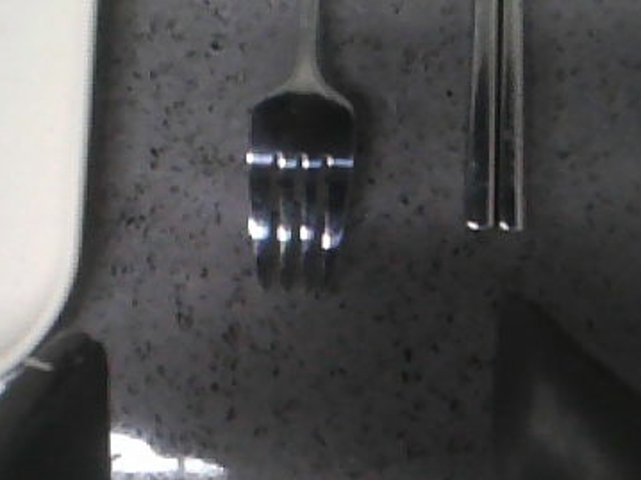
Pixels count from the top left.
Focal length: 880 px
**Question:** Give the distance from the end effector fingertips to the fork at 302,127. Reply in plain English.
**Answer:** It's 9.3 cm.

